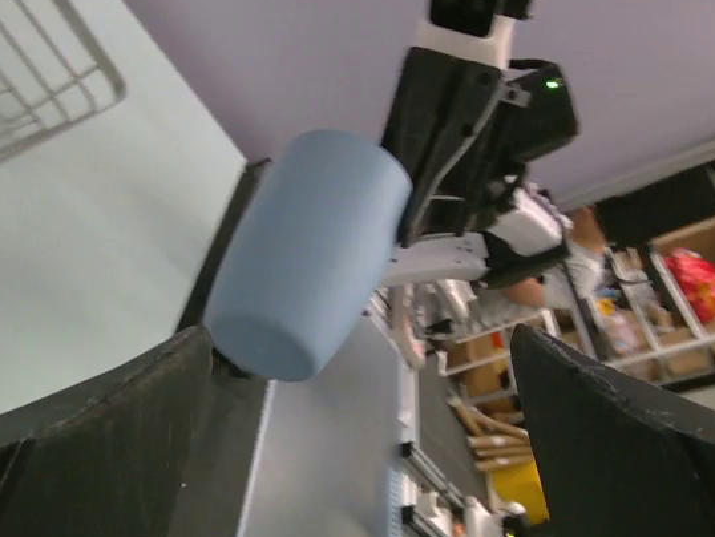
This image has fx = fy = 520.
- What depth does the camera see the cup at <308, 253> at? Report lengths in centimetres.
- 21.6 centimeters
- Estimate the camera's range to the surface at <39, 172>. Report lengths in centimetres.
- 48.0 centimeters
- Tell me if the surface at <253, 509> is farther away than the surface at <665, 118>. True or false?
- False
- How far is the cup at <308, 253> located from the surface at <253, 509>? Report lengths in centimetres.
- 46.1 centimeters
- What's the distance from my viewpoint to the surface at <9, 322>? Report lengths in centimetres.
- 40.9 centimeters
